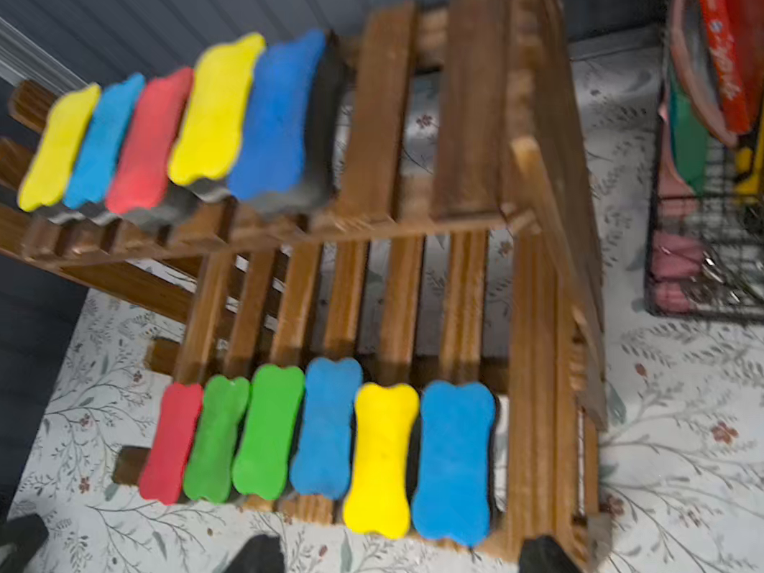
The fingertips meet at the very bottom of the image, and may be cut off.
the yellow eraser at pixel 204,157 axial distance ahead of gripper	138 mm.
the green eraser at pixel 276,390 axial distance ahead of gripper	176 mm.
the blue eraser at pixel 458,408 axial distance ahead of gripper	133 mm.
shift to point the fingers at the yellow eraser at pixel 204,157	85 mm to the left; 42 mm up.
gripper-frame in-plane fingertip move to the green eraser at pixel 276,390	81 mm to the left; 100 mm down.
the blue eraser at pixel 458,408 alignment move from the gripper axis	26 mm to the right; 76 mm down.
